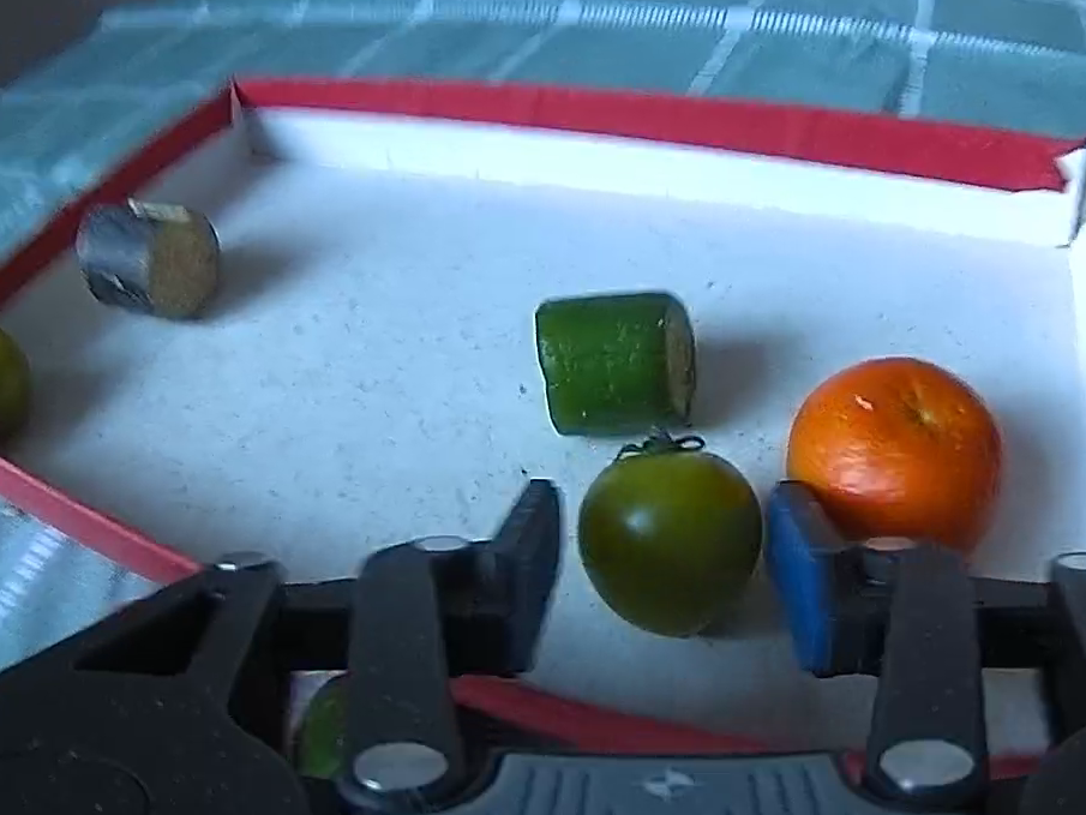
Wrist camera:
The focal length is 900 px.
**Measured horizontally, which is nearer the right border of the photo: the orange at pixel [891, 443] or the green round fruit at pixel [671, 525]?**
The orange

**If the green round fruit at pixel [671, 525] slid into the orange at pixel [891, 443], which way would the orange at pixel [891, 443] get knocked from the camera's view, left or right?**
Right

